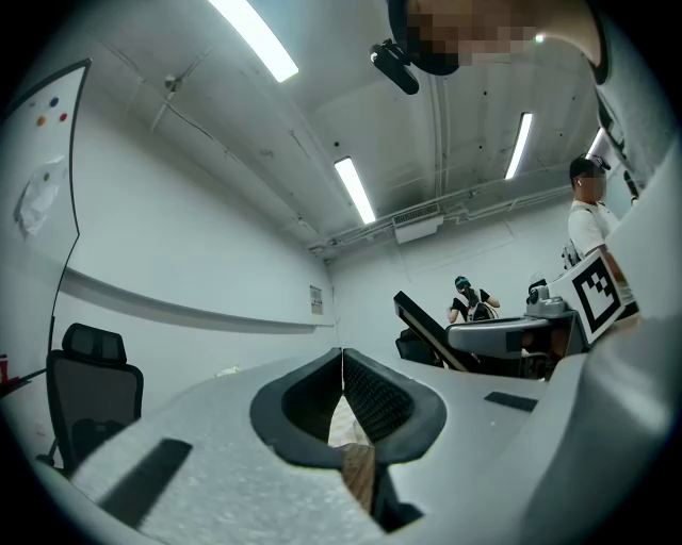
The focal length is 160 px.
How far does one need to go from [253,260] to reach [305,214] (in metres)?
1.165

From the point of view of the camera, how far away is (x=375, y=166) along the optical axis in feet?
6.844

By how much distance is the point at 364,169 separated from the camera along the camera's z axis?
6.951 feet

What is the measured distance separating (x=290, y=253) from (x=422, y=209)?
240.0 cm

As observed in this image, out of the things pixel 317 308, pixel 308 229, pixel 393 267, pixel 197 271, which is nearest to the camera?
pixel 197 271

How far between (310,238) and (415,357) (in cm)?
265.1

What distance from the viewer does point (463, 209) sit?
2410mm

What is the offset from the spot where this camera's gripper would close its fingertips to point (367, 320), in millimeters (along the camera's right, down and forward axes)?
(525, 956, 2956)

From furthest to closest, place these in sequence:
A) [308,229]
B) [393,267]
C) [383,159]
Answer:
[393,267], [308,229], [383,159]

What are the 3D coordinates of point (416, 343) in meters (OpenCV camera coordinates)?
(1.095, 1.060, 2.072)

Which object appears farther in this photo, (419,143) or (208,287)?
(419,143)

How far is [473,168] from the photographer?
2.090m

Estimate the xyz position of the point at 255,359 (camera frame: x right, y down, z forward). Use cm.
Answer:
(-97.0, 102.5, 157.6)

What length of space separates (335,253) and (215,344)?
2817 mm

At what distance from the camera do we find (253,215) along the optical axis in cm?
206.1

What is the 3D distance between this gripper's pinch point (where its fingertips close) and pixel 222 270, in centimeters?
181.2

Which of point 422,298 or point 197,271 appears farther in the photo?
point 422,298

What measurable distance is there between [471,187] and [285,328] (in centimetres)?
364.8

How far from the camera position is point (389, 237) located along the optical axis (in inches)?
134.24

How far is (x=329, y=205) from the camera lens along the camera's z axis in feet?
8.526

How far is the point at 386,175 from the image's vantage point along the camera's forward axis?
2224 millimetres

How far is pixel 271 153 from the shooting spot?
5.416ft

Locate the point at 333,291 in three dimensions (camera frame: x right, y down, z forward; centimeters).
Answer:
(-15.9, 47.4, 356.1)

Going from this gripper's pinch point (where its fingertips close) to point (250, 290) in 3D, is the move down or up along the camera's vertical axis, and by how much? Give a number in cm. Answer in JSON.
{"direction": "down", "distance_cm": 17.9}

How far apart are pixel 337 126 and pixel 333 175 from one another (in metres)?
0.641

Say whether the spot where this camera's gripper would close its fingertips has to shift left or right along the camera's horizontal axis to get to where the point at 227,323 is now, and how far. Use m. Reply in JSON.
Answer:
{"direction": "left", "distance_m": 1.186}
